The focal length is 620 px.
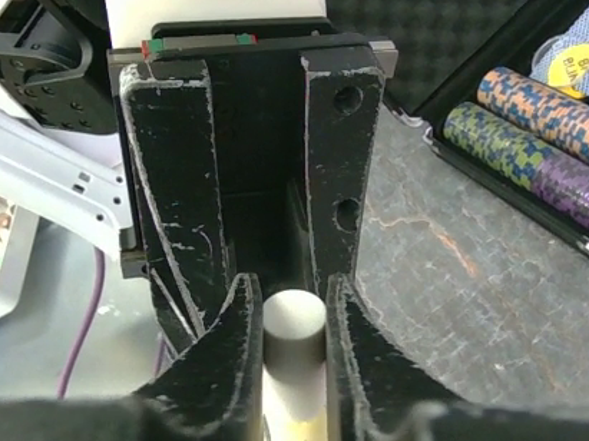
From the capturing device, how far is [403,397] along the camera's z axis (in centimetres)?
7.8

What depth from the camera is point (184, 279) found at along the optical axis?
6.50 inches

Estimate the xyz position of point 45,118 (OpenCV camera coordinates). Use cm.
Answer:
(-12.0, -5.0, 30.1)

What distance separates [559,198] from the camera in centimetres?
44.8

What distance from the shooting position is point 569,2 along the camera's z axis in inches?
21.59

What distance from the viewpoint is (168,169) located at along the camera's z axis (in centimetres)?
15.8

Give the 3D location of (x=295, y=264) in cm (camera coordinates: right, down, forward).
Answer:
(0.1, 1.3, 19.0)

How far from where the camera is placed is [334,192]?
0.17 meters

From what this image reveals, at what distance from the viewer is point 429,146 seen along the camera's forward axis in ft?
1.95

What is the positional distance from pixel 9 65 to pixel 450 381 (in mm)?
359

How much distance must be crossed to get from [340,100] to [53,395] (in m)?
0.68

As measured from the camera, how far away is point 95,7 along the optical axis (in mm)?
230

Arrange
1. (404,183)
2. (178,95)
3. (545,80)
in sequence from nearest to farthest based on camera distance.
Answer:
1. (178,95)
2. (545,80)
3. (404,183)

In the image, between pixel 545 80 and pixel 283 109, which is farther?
pixel 545 80

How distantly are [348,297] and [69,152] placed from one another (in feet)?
1.32

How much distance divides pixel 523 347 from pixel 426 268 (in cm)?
10.8

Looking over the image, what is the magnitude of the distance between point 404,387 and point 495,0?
557mm

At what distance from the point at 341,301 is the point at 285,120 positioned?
0.236 feet

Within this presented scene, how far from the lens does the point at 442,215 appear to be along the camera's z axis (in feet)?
1.78

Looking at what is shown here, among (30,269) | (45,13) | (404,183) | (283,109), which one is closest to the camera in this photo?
(283,109)

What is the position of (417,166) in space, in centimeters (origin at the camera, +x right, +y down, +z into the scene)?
(11.8, -5.1, 58.8)

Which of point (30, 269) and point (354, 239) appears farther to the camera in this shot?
point (30, 269)

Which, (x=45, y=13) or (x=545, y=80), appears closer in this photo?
(x=45, y=13)
